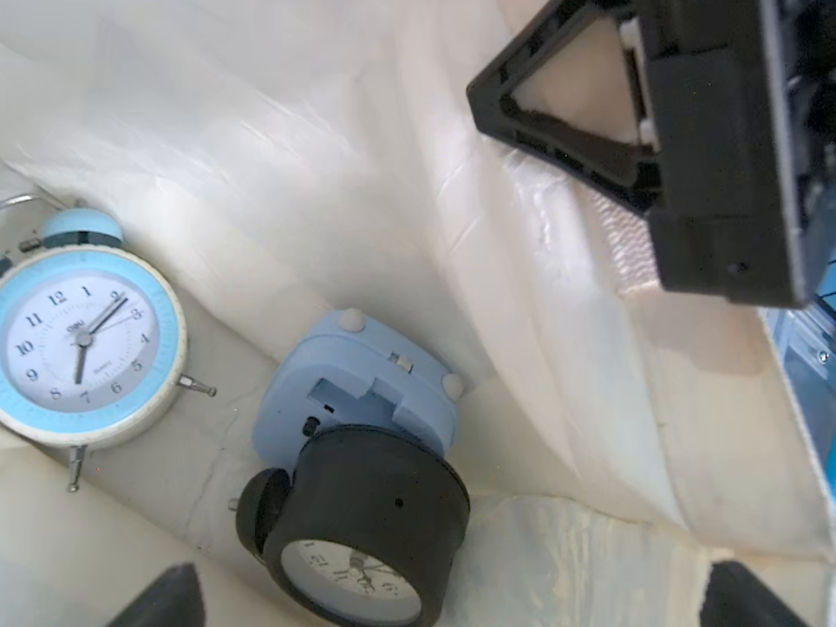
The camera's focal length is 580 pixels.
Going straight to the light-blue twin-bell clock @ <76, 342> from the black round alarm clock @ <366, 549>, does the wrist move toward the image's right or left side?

left

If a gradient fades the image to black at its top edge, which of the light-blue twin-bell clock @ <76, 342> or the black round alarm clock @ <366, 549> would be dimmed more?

the light-blue twin-bell clock

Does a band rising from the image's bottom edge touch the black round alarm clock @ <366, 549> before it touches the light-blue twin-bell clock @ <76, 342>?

yes

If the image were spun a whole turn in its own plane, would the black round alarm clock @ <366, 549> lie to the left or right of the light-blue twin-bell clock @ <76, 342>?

right

